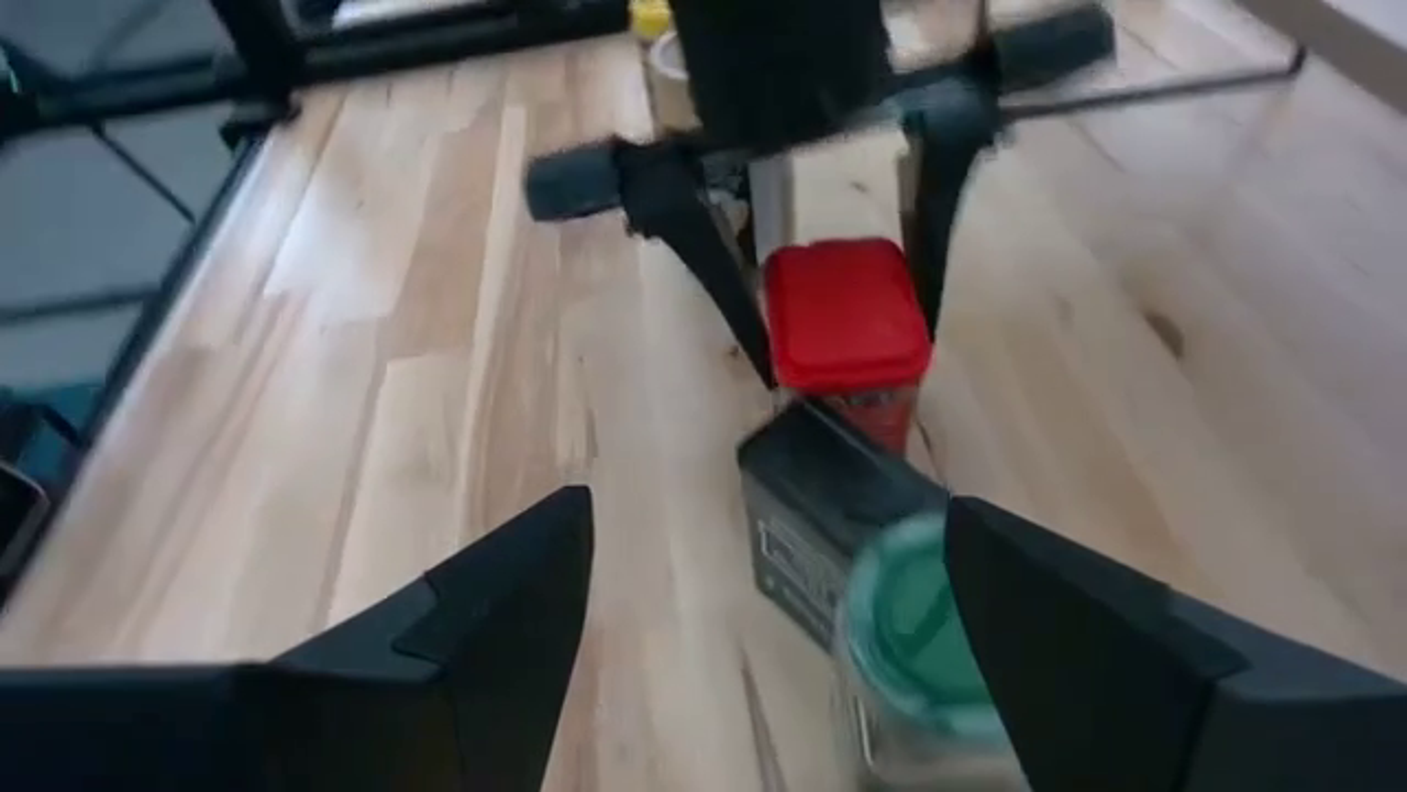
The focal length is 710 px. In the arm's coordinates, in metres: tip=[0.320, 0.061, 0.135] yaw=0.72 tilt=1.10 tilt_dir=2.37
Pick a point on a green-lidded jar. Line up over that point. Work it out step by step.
Green-lidded jar: at (915, 711)
Going straight down, the gripper lands at: (811, 779)
Gap right in the image ≈ 0.020 m
Gap up in the image ≈ -0.016 m (measured parallel to the ground, though from here the point appears above the landing spot)
Image right, in the arm's axes = (cos(yaw), sin(yaw)) = (cos(0.72), sin(0.72)) = (0.752, 0.659)
Image up, in the arm's axes = (-sin(yaw), cos(yaw)) = (-0.659, 0.752)
Move = gap right * image right + gap up * image up = 0.020 * (0.752, 0.659) + (-0.016) * (-0.659, 0.752) = (0.026, 0.001) m
New position = tip + move = (0.320, 0.061) + (0.026, 0.001) = (0.346, 0.062) m
Distance to move = sqrt(0.026^2 + 0.001^2) = 0.026 m
Lined up before the move (within 0.02 m)? 0.026 >= 0.02, so no
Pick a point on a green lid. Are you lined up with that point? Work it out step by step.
Green lid: at (906, 639)
Going straight down, the gripper lands at: (811, 779)
Gap right in the image ≈ 0.021 m
Gap up in the image ≈ -0.004 m
Image right, in the arm's axes = (cos(yaw), sin(yaw)) = (cos(0.72), sin(0.72)) = (0.752, 0.659)
Image up, in the arm's axes = (-sin(yaw), cos(yaw)) = (-0.659, 0.752)
Move = gap right * image right + gap up * image up = 0.021 * (0.752, 0.659) + (-0.004) * (-0.659, 0.752) = (0.018, 0.011) m
New position = tip + move = (0.320, 0.061) + (0.018, 0.011) = (0.338, 0.072) m
Distance to move = sqrt(0.018^2 + 0.011^2) = 0.021 m
Lined up (within 0.02 m)? 0.021 >= 0.02, so no
